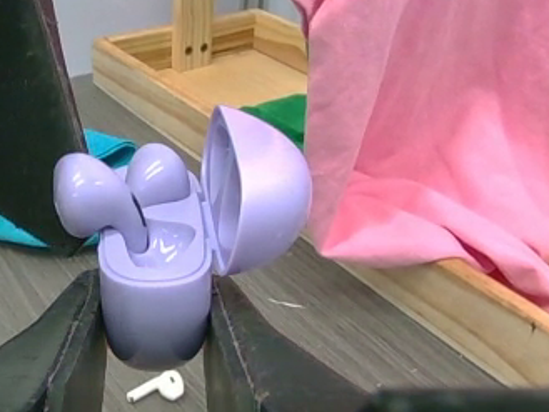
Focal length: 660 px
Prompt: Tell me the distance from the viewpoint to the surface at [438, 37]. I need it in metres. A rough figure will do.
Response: 0.43 metres.

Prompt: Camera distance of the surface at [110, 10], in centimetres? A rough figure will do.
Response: 78 centimetres.

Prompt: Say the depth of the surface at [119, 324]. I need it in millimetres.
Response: 111 millimetres.

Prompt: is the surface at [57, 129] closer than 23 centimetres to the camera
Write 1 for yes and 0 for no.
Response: 1

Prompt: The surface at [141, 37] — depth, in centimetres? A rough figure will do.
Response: 72 centimetres.

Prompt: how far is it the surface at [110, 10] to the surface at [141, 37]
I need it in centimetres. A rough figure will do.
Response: 9 centimetres.

